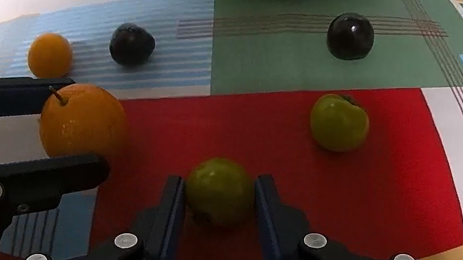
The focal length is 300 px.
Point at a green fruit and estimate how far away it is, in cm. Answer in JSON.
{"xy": [218, 190], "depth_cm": 10.5}
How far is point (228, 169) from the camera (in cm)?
11.0
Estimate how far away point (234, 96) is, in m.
0.17
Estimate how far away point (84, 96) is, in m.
0.12
